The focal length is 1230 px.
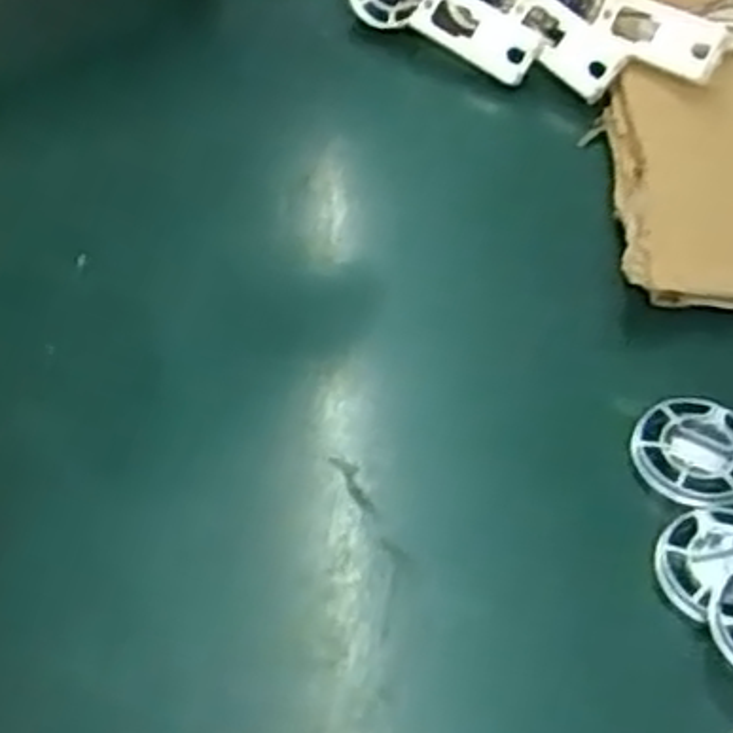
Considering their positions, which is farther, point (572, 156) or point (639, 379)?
point (572, 156)

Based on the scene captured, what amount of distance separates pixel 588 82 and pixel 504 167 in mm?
50

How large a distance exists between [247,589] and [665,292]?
0.177 metres

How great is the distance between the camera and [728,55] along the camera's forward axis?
508 millimetres

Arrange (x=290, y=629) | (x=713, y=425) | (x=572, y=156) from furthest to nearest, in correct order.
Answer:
(x=572, y=156), (x=713, y=425), (x=290, y=629)

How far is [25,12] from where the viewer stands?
56.3 cm

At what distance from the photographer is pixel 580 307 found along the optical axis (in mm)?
446

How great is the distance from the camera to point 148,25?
0.562 m

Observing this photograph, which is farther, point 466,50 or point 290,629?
point 466,50

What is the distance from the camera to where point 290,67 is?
21.42 inches

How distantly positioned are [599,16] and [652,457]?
0.693 feet

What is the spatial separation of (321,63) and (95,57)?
0.103 m

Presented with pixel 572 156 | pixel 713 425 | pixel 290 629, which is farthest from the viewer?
pixel 572 156

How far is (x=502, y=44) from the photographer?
51.7 cm

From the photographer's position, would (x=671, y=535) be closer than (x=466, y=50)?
Yes

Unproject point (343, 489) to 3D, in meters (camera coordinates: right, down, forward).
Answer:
(-0.007, 0.038, 0.388)

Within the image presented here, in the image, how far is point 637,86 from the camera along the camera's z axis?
1.645 feet

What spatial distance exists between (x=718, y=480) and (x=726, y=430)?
0.021m

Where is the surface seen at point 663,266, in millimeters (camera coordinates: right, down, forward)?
(101, -34, 428)

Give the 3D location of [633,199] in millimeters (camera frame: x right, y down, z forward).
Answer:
(98, -62, 460)

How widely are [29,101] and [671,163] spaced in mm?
272

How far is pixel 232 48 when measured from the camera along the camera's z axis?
553 mm

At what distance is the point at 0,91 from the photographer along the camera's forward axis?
531mm
